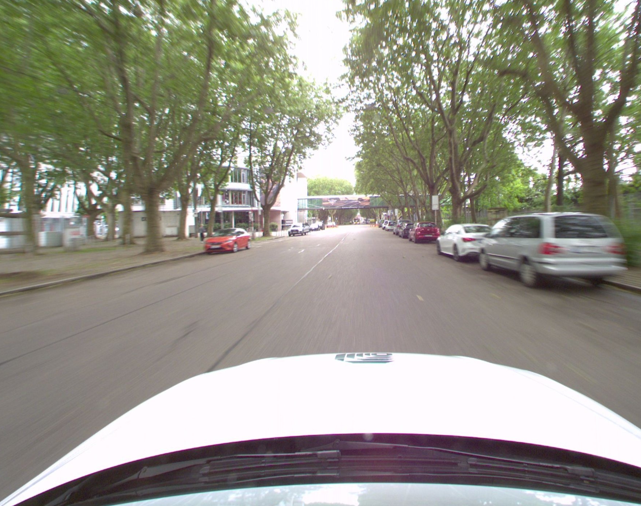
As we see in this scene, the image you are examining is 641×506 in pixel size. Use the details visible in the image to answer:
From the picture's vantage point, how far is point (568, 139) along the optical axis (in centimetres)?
1132

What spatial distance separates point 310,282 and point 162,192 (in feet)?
49.5

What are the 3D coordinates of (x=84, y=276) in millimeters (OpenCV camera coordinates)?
(-7757, 703, 12826)

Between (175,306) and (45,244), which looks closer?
(175,306)

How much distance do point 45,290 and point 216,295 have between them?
6.05 metres

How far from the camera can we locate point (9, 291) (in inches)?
408

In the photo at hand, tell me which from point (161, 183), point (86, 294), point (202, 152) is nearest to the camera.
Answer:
point (86, 294)

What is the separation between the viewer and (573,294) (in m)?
6.74

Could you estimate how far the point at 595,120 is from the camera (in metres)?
9.51

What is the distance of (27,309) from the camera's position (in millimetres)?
7926

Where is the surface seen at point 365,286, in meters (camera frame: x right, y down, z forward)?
(1.10, 0.76, 8.26)

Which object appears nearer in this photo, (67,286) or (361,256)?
(67,286)

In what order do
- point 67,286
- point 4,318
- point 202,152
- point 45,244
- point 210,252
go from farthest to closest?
point 202,152
point 45,244
point 210,252
point 67,286
point 4,318

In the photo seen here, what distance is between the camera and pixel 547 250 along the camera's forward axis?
6.89 metres

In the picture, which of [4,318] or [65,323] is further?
[4,318]

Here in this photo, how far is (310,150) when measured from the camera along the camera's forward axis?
153ft

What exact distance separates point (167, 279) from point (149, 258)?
308 inches

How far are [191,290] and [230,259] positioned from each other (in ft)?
26.6

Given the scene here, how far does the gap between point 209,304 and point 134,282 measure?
190 inches

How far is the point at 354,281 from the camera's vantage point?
8991 millimetres

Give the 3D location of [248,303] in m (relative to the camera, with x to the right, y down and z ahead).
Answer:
(-1.34, 0.94, 7.09)

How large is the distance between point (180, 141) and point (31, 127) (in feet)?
22.7

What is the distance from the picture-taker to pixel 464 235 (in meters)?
12.6
